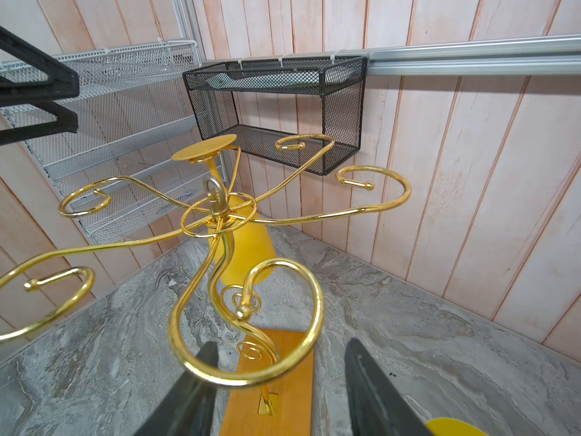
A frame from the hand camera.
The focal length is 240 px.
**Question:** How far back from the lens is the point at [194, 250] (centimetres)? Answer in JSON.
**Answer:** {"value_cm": 65.1}

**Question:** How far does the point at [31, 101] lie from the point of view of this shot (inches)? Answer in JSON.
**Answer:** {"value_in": 5.4}

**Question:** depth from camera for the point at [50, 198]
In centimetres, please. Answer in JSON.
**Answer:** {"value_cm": 49.5}

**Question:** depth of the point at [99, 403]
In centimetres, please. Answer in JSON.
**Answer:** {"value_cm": 38.6}

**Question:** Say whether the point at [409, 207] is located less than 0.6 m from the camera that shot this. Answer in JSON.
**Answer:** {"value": true}

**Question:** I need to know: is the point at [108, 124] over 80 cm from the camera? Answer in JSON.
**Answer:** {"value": false}

